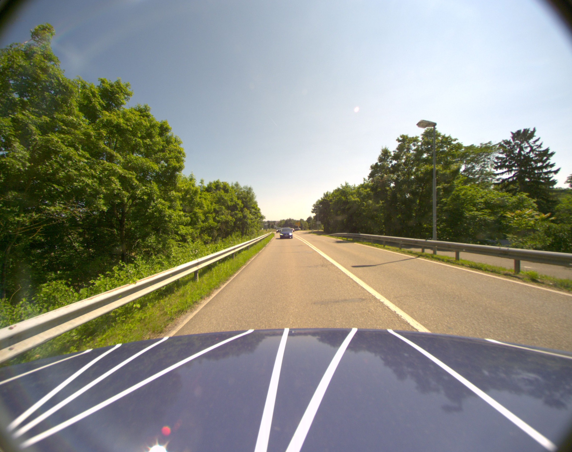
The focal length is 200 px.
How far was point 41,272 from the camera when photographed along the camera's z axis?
27.1ft

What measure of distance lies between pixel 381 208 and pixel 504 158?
41108mm

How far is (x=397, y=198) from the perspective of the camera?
21357mm

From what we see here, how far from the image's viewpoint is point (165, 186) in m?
9.80

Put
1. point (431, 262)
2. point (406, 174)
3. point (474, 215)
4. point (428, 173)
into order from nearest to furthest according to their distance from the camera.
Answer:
point (431, 262), point (474, 215), point (428, 173), point (406, 174)

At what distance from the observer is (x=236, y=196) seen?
3434 centimetres

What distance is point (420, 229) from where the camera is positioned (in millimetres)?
17943

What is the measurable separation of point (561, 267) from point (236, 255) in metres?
11.1

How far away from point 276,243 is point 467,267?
16053 millimetres

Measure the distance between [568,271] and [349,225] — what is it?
33.2 metres

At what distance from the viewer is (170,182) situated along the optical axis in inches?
381

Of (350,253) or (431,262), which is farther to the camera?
(350,253)

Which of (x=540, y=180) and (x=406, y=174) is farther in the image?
(x=540, y=180)

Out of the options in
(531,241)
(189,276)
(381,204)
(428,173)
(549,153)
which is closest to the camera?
(189,276)

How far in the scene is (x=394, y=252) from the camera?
11560mm

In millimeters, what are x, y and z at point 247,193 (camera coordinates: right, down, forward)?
(-6592, -5820, 33528)

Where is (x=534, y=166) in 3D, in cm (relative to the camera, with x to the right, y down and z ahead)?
(4837, -1213, 3933)

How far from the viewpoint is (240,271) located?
25.5 feet

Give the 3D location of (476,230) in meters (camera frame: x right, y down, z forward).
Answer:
(13.35, 0.13, 14.12)

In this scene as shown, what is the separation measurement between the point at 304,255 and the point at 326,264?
3.12m

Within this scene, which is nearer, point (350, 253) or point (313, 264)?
point (313, 264)

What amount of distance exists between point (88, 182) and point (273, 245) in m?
13.8

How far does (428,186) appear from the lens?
66.0 ft
